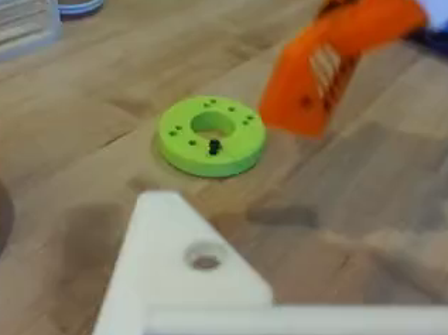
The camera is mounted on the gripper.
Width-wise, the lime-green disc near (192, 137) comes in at 3.4 inches.
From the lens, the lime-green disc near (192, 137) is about 16.2 inches away.
